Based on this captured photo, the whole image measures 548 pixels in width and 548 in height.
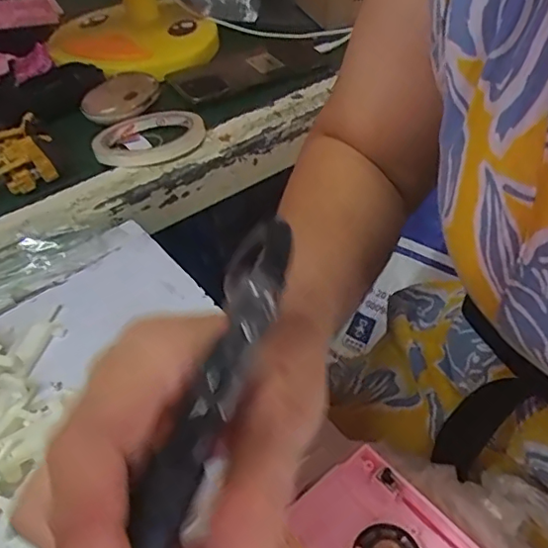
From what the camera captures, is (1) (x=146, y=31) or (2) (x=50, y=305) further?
(1) (x=146, y=31)

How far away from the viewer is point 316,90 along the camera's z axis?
1.855 ft

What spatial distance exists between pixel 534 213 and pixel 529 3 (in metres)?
0.078

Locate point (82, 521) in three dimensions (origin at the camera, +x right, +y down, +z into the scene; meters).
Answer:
(-0.044, 0.057, 0.132)

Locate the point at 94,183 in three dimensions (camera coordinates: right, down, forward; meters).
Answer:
(-0.146, -0.074, 0.464)

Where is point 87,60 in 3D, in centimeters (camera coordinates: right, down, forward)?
(-19.9, -22.8, 61.0)

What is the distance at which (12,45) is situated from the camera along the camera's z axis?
0.775m

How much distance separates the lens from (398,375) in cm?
41.9

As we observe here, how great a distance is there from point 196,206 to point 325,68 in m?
0.227

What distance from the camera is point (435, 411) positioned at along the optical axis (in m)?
0.370

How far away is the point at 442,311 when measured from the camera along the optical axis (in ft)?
1.542

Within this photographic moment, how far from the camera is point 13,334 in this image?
374 mm

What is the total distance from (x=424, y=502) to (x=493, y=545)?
0.030 meters

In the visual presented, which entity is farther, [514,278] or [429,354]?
[429,354]

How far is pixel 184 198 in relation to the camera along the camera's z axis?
1.613 feet

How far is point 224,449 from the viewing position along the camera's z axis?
161 mm

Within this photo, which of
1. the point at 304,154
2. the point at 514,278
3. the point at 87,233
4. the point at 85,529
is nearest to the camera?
the point at 85,529

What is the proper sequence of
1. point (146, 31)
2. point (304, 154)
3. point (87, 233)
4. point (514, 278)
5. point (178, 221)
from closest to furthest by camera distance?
point (514, 278) → point (304, 154) → point (87, 233) → point (178, 221) → point (146, 31)

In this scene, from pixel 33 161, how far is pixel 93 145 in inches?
2.28

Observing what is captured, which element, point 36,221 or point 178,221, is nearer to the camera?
point 36,221

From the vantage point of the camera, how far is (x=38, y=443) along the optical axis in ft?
0.985

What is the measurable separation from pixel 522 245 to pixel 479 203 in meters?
0.027

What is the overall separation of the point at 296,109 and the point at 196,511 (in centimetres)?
44.9
